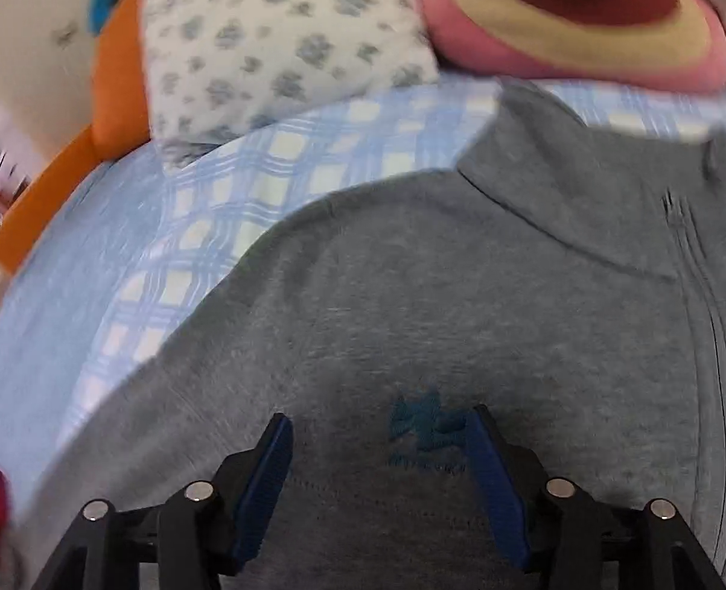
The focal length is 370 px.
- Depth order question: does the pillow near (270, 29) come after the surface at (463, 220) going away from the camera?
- Yes
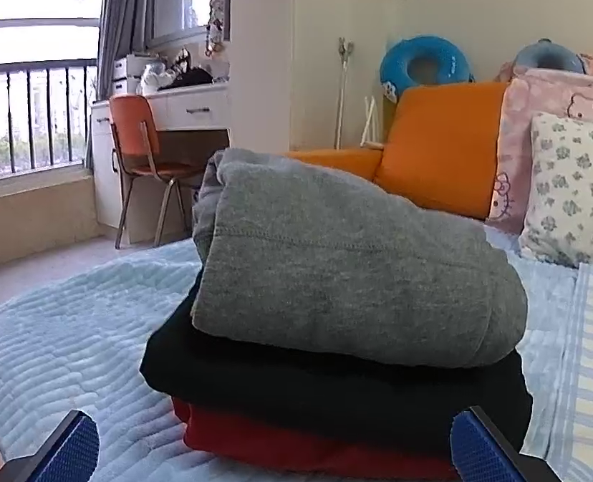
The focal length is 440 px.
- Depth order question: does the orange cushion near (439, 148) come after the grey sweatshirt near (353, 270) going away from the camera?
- Yes
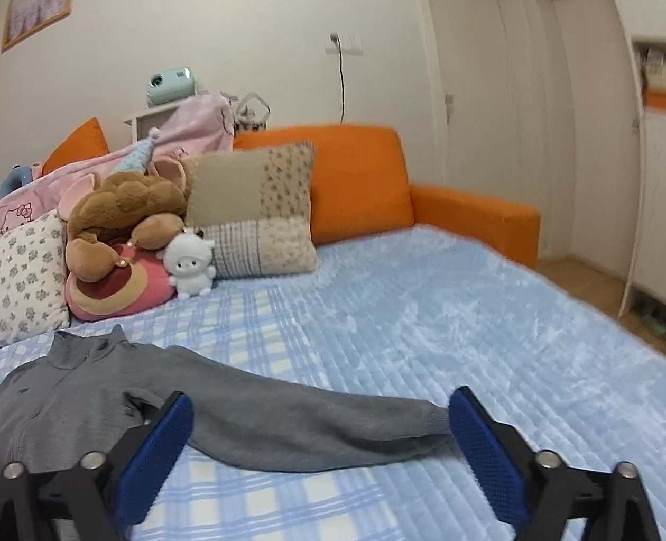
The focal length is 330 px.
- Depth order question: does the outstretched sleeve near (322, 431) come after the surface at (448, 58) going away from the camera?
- No
